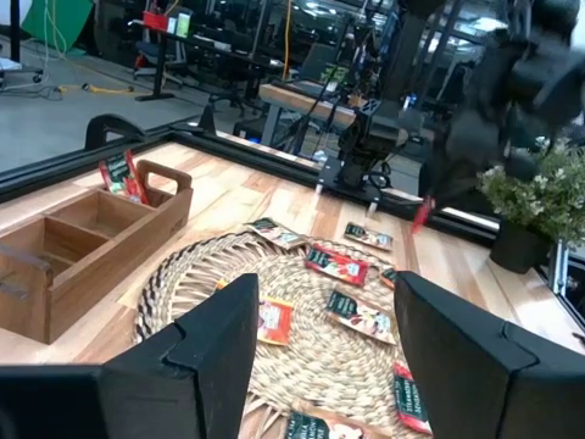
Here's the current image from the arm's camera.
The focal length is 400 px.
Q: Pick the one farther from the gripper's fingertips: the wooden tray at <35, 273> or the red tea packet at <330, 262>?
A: the red tea packet
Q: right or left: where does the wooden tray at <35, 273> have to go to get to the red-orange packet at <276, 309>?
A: right
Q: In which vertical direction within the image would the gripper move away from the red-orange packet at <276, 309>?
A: up
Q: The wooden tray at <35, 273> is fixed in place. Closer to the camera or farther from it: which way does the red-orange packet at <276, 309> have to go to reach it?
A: closer
